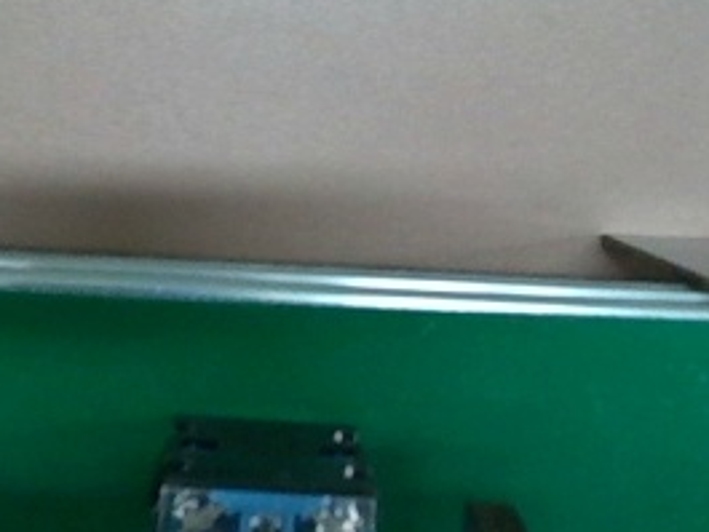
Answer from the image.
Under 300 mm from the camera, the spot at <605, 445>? Yes.
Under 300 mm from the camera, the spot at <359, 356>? Yes.
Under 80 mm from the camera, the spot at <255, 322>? No.
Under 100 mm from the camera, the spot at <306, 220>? No.
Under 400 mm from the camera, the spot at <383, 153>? Yes.
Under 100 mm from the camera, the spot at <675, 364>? No.
